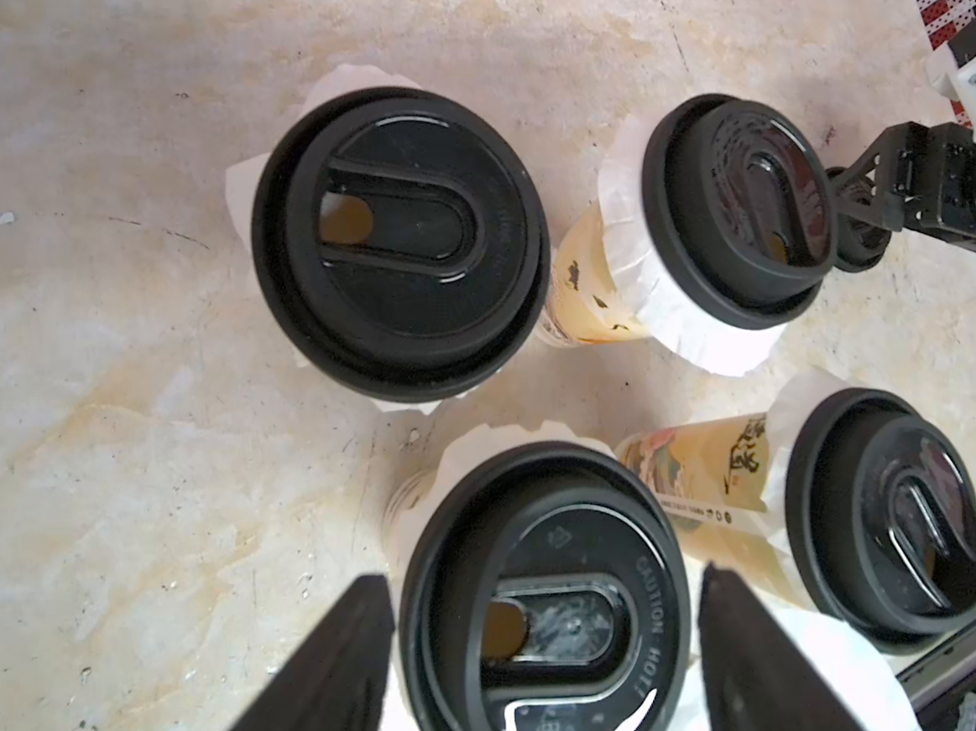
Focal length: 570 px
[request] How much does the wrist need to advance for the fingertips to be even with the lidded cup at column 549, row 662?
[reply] 0.028 metres
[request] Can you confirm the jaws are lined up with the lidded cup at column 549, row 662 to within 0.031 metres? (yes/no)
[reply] no
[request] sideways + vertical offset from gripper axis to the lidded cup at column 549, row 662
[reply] right 0.001 metres, down 0.063 metres
